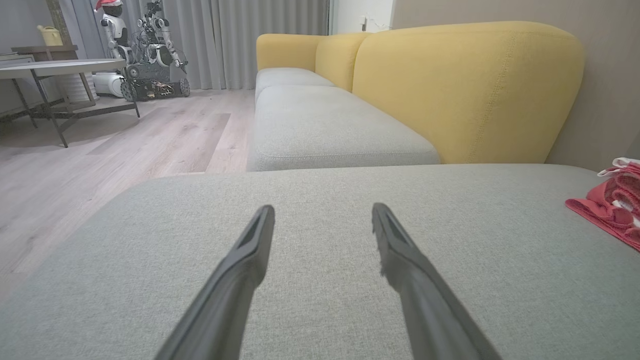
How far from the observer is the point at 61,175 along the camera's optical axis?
1.19 m

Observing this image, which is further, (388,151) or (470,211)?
(388,151)

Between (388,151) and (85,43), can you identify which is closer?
(388,151)

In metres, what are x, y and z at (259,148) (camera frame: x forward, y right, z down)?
(0.693, -0.165, -0.087)

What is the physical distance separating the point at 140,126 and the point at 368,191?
2119 millimetres

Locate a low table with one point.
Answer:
(56, 69)

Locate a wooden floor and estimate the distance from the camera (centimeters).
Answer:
(71, 164), 130.1 centimeters

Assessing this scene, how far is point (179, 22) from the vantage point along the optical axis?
3087 mm

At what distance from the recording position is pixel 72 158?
1.37m

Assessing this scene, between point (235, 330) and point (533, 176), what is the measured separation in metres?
0.62

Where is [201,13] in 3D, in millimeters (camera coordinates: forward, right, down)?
(3092, -1458, -2060)

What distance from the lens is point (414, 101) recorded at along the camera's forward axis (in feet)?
3.08

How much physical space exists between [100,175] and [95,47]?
9.405 feet

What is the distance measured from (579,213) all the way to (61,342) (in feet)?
2.12

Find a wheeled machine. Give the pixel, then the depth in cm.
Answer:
[155,84], 275.3 cm

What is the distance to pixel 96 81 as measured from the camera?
2.74 meters

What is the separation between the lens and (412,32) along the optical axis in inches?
40.71

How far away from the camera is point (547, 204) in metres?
0.38

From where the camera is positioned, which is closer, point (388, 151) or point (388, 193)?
point (388, 193)

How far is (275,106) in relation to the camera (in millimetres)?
1009
